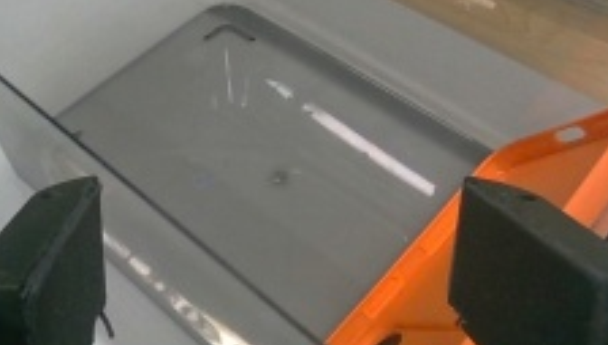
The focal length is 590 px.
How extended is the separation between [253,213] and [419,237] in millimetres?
73

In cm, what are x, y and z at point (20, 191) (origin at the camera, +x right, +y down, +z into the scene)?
(-13.4, 0.9, 26.3)

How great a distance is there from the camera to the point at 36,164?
0.733 feet

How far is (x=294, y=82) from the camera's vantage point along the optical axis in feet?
1.034

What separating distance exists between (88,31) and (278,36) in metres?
0.106

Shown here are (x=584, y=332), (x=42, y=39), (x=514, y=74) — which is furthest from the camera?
(x=514, y=74)

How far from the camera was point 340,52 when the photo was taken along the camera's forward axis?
331 mm

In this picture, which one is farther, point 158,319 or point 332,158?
point 332,158

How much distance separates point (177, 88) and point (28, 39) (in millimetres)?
81

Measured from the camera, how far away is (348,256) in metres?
0.257

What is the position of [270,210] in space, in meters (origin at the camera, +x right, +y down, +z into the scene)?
(-0.016, 0.017, 0.267)

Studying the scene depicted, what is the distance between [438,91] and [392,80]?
24 millimetres

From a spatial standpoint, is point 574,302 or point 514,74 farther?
point 514,74

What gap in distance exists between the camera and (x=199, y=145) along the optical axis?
28.5 cm

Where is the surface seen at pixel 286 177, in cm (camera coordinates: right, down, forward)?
(-0.9, 0.3, 27.8)

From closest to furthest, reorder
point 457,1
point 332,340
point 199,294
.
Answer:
point 199,294 → point 332,340 → point 457,1

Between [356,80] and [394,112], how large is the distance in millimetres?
28

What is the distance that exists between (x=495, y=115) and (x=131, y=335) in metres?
0.206

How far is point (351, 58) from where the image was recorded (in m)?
0.329

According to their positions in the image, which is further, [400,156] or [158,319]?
[400,156]

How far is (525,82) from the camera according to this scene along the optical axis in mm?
328

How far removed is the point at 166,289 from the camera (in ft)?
0.736

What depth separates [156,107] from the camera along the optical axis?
0.975ft
